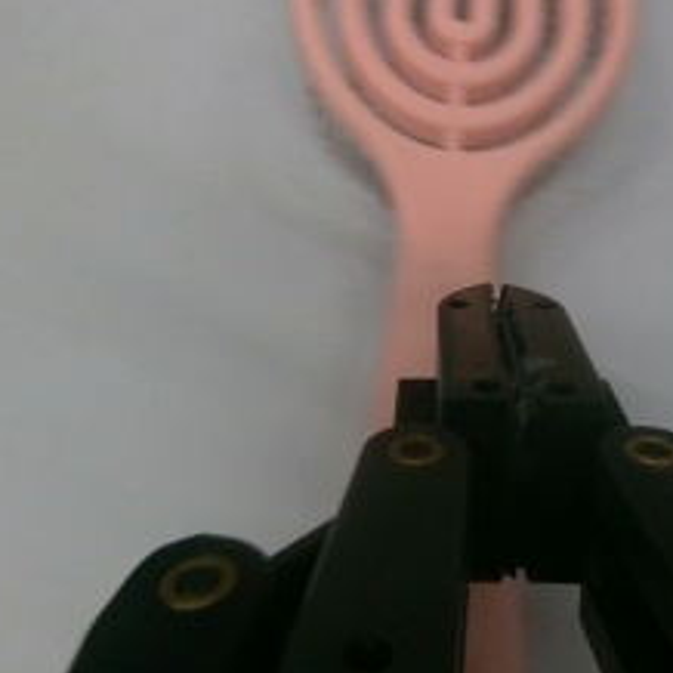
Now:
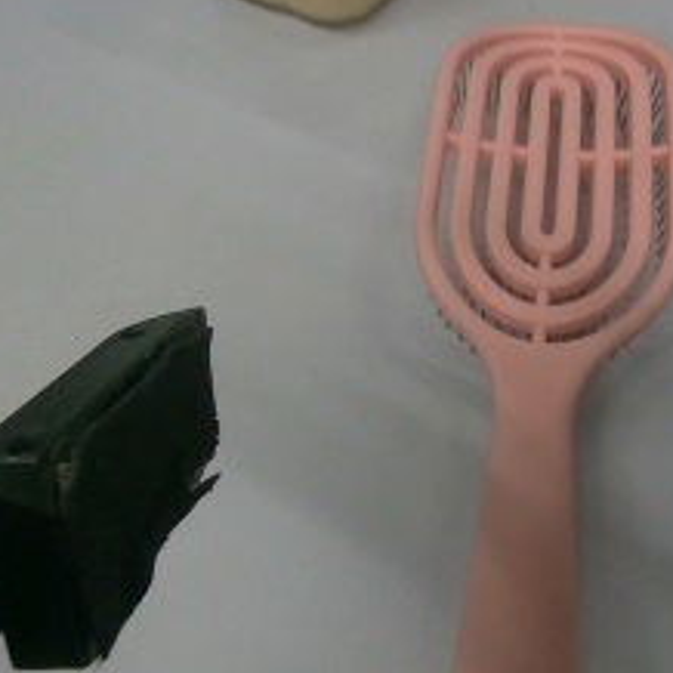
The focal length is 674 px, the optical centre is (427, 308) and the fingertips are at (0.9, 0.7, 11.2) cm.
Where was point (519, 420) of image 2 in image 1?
[430, 240]
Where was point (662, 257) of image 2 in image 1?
[600, 49]
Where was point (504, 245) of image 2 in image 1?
[409, 33]
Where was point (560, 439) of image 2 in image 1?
[480, 263]
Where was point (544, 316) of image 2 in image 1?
[460, 118]
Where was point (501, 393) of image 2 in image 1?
[407, 209]
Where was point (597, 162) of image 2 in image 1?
out of view
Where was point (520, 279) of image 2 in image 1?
[429, 73]
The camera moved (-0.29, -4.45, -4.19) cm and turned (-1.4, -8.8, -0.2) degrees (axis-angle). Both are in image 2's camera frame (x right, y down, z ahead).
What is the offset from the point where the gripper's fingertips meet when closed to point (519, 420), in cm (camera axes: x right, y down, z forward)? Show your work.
In image 1: (430, 240)
Lens distortion: small
Corrected for the turn = (430, 240) rotated by (1.4, 8.8, 0.2) degrees = (535, 223)
Disparity in y = 223 - 420 = -197 px
Pixels from centre = 223 - 308 = -85 px
Depth = (focal length * move down - pixels from centre * move ahead) / disparity = (674 * (-4.45) - (-85) * (-4.19)) / (-197) = (-2999.3 - 356.15) / (-197) = -3355.45 / (-197) = 17.0 cm
Right of the camera = (x - centre x) * depth / focal length = (519 - 427) * 17.0 / 674 = 2.3 cm
Down from the camera = (y - centre y) * depth / focal length = (420 - 308) * 17.0 / 674 = 2.8 cm
From the fingertips = (right, down, depth) - fingertips = (2.3, 2.8, 17.0) - (0.9, 0.7, 11.2) = (1.4, 2.1, 5.8) cm
Is that point where the fingertips would close? no
